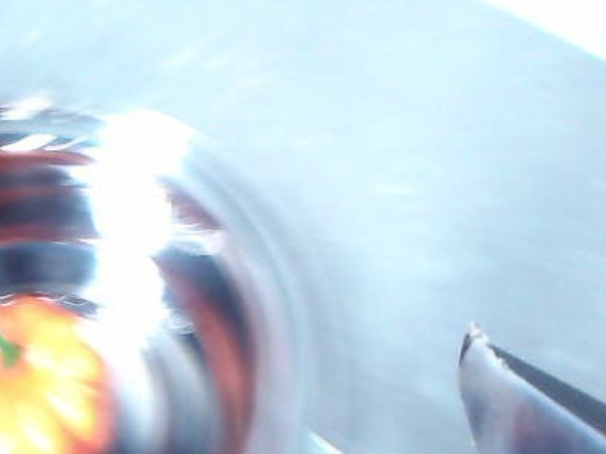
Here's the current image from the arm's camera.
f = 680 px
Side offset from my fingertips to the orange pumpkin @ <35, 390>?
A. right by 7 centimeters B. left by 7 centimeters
B.
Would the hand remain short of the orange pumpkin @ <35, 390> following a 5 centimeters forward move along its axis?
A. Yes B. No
A.
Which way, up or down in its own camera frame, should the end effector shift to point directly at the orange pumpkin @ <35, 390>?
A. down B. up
A.
